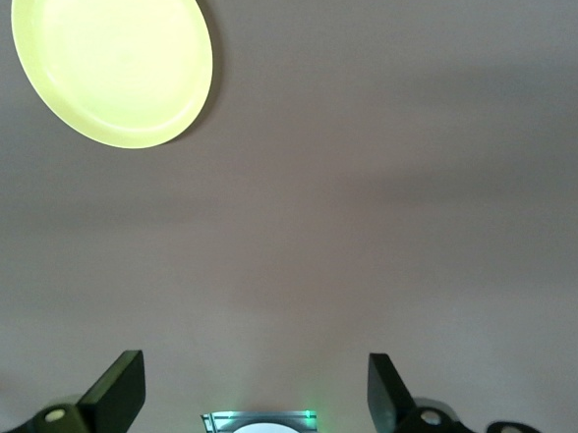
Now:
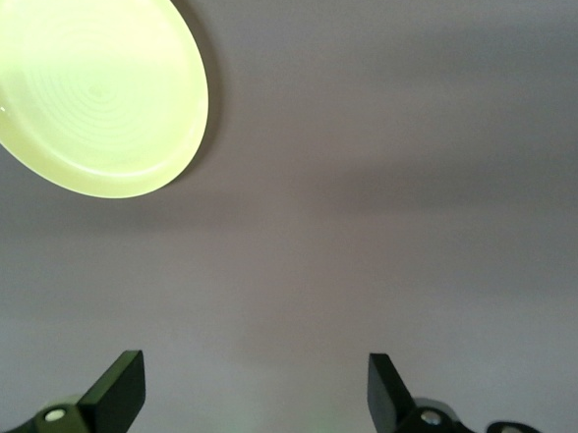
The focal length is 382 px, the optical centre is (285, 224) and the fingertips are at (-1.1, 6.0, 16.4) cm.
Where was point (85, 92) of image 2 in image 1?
[113, 60]
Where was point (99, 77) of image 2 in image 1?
[126, 50]
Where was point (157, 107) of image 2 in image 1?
[170, 80]
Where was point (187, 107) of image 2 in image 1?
[193, 81]
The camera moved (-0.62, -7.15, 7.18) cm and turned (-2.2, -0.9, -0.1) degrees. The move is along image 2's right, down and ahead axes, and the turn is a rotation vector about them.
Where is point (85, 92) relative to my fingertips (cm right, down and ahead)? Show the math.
Match in image 1: (113, 60)
Lens distortion: small
Corrected for the turn = (113, 60) rotated by (2.2, 0.9, 0.1) degrees = (118, 43)
Shift in y = 43 - 92 = -49 px
Pixels from centre = 43 - 224 = -181 px
Depth = (focal length · move down - pixels from centre · move ahead) / shift = (382 · (-7.15) - (-181) · 7.18) / (-49) = (-2731.3 - (-1299.58)) / (-49) = -1431.72 / (-49) = 29.2 cm
Right of the camera ≈ -15.5 cm
Down from the camera ≈ -10.2 cm
Offset = (right, down, depth) - fingertips = (-15.5, -10.2, 29.2) - (-1.1, 6.0, 16.4) = (-14.4, -16.2, 12.8) cm
Between the fingers? no
